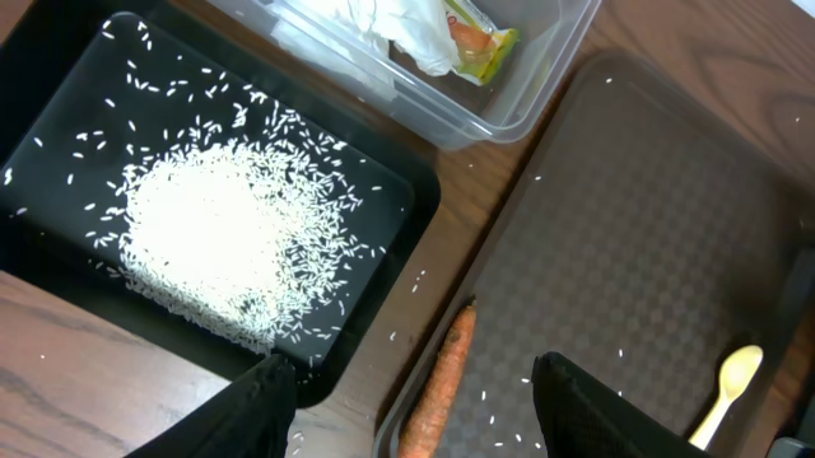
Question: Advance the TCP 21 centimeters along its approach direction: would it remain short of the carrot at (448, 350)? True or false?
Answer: False.

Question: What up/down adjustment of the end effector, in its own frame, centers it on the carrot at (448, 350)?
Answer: Down 14.5 centimeters.

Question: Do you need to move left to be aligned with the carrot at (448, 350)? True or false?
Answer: False.

